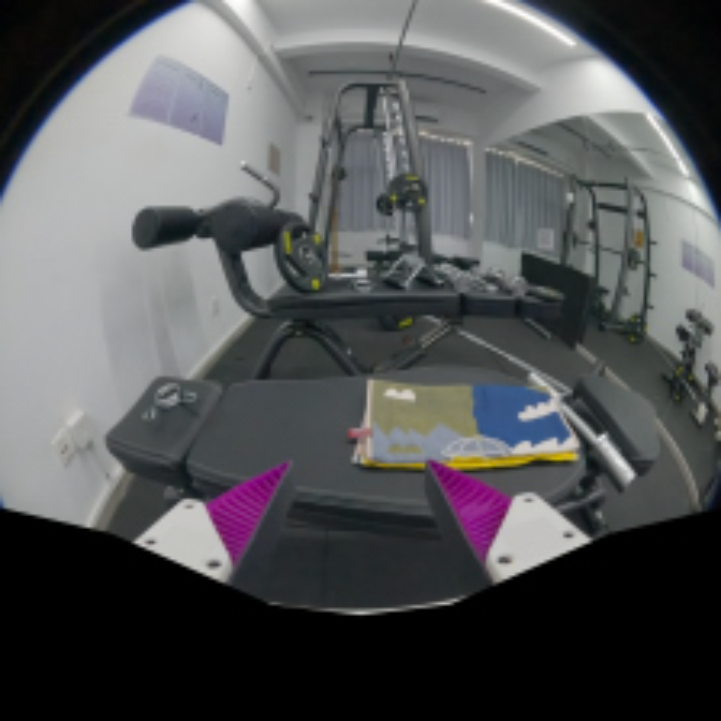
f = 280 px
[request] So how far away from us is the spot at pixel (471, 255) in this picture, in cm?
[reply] The spot at pixel (471, 255) sits about 456.9 centimetres away.
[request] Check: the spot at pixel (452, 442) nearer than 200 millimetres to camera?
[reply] No
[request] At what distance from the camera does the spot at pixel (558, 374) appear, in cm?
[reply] It's 168.0 centimetres away.
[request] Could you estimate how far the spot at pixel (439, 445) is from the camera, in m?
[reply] It's roughly 0.382 metres from the lens.
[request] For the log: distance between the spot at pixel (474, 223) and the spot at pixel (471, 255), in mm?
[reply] Around 607 millimetres.
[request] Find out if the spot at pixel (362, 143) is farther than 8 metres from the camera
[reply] No
